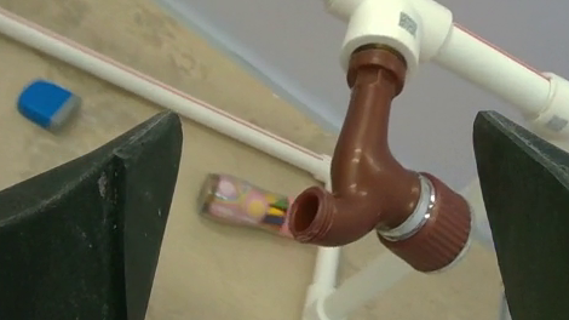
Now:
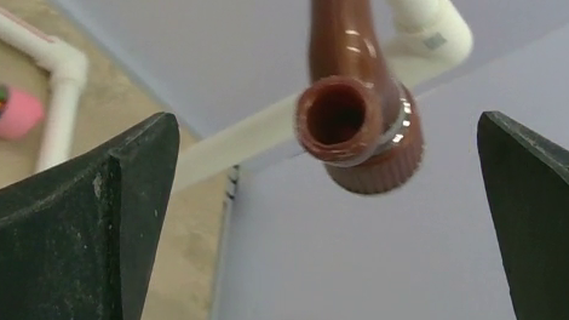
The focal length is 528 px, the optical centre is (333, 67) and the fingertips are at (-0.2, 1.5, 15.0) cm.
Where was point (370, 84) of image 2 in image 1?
[353, 185]
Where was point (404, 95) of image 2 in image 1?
[429, 182]
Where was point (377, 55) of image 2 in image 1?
[375, 161]
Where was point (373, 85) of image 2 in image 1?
[355, 186]
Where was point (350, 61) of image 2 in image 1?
[352, 169]
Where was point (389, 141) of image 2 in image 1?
[419, 223]
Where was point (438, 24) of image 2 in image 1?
[552, 108]
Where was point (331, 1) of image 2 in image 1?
[349, 128]
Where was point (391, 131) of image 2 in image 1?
[417, 214]
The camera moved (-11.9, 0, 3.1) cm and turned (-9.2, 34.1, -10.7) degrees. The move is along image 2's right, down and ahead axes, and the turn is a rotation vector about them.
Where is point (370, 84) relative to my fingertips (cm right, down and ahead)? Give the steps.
In image 1: (353, 185)
Lens distortion: small
Without the rotation = (353, 185) rotated by (9.2, -34.1, 10.7) degrees = (-10, 78)
Parallax in x = -10 - 370 = -380 px
Pixels from centre = -10 - 333 = -343 px
Depth = (focal length * move right - pixels from centre * move ahead) / parallax = (528 * (-11.9) - (-343) * 3.1) / (-380) = (-6283.2 - (-1063.3)) / (-380) = -5219.9 / (-380) = 13.7 cm
Right of the camera = (x - centre x) * depth / focal length = (370 - 333) * 13.7 / 528 = 1.0 cm
Down from the camera = (y - centre y) * depth / focal length = (84 - 67) * 13.7 / 528 = 0.4 cm
Offset = (right, down, depth) - fingertips = (1.0, 0.4, 13.7) - (-0.2, 1.5, 15.0) = (1.2, -1.1, -1.3) cm
Would closing now pinch that exact spot? maybe
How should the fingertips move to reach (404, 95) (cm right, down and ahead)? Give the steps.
In image 1: (429, 182)
Lens distortion: small
Without the rotation = (429, 182) rotated by (9.2, -34.1, 10.7) degrees = (86, 85)
Parallax in x = 86 - 404 = -318 px
Pixels from centre = 86 - 333 = -247 px
Depth = (focal length * move right - pixels from centre * move ahead) / parallax = (528 * (-11.9) - (-247) * 3.1) / (-318) = (-6283.2 - (-765.7)) / (-318) = -5517.5 / (-318) = 17.4 cm
Right of the camera = (x - centre x) * depth / focal length = (404 - 333) * 17.4 / 528 = 2.3 cm
Down from the camera = (y - centre y) * depth / focal length = (95 - 67) * 17.4 / 528 = 0.9 cm
Offset = (right, down, depth) - fingertips = (2.3, 0.9, 17.4) - (-0.2, 1.5, 15.0) = (2.5, -0.6, 2.4) cm
Would closing now pinch that exact spot? no
